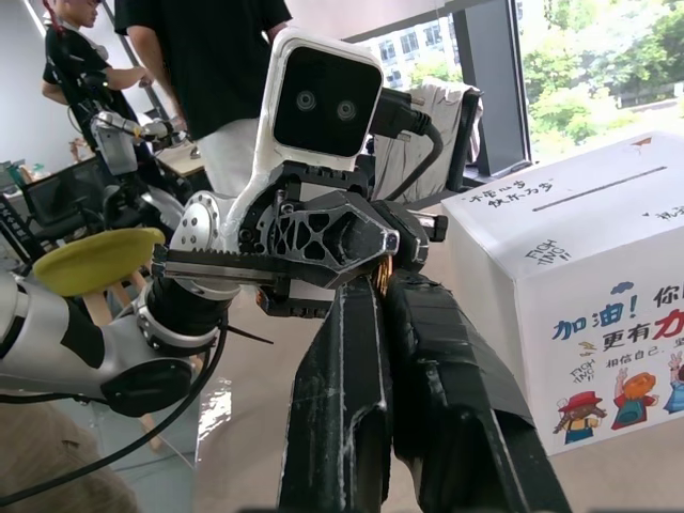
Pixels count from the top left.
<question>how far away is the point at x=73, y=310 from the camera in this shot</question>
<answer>30.6 centimeters.</answer>
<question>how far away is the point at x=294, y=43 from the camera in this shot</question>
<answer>17.8 centimeters.</answer>
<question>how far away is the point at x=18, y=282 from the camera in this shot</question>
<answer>28.0 centimeters.</answer>
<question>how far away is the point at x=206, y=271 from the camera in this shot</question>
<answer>14.3 centimeters.</answer>
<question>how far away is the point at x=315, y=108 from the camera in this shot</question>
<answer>19.1 centimeters.</answer>
